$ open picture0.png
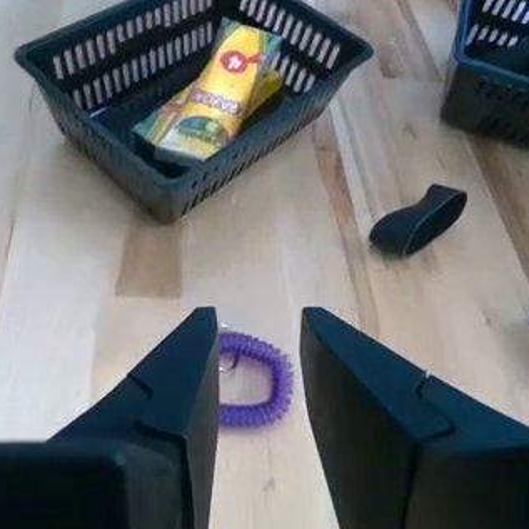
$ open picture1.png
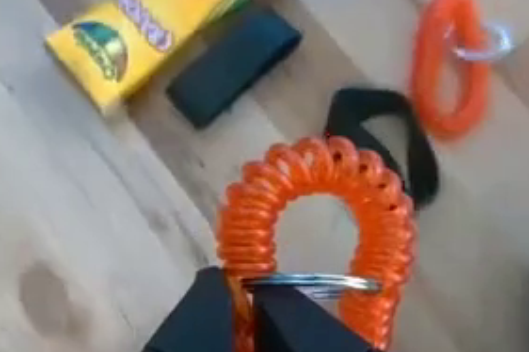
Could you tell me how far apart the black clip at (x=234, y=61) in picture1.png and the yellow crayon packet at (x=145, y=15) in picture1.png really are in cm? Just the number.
3.8
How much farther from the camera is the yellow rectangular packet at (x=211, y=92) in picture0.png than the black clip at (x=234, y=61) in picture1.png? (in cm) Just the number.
5.0
